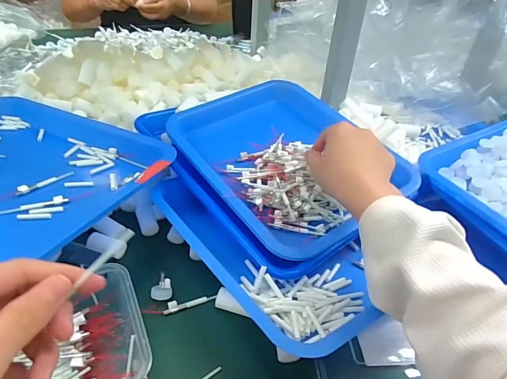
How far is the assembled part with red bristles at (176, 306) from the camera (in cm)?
36.2
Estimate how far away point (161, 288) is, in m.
0.357
